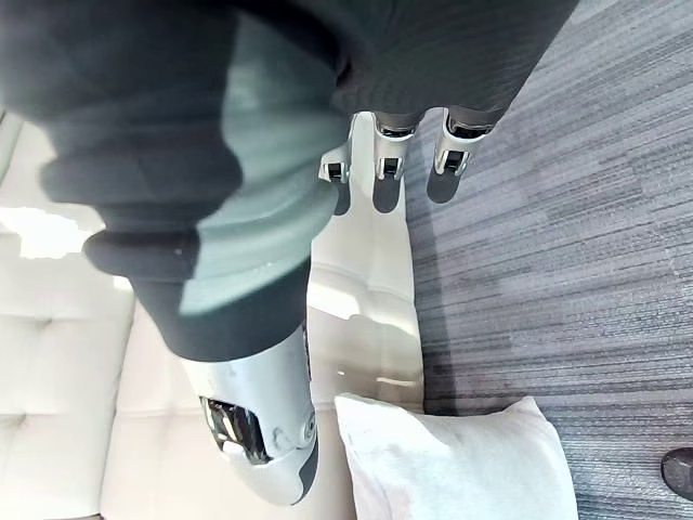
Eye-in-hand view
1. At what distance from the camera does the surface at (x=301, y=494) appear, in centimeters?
7.9 cm
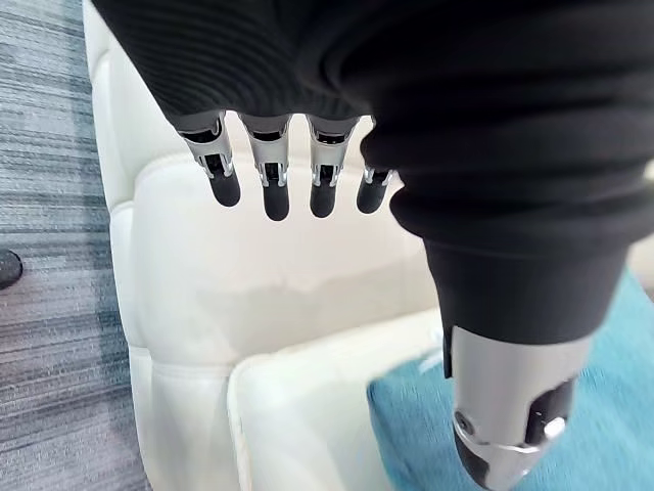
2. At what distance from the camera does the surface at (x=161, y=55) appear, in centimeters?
6.2 cm
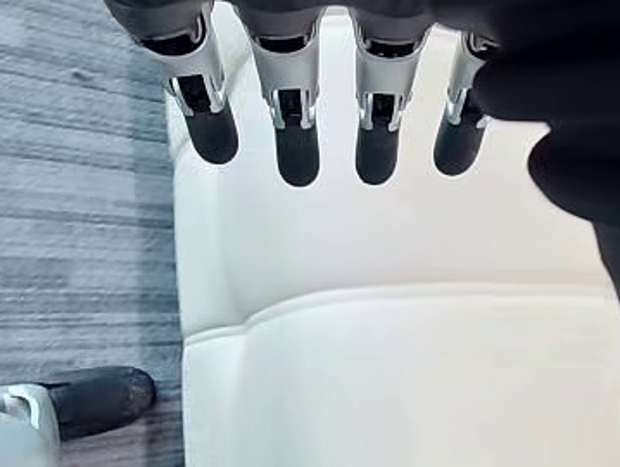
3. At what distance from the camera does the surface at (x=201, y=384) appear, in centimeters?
53.2 cm
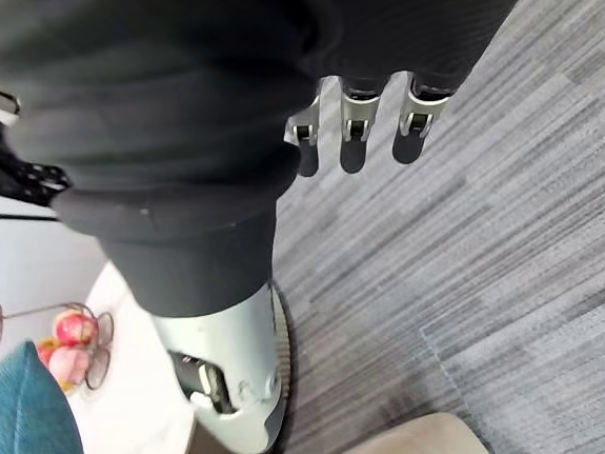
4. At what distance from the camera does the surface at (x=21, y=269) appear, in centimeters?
108.9 cm
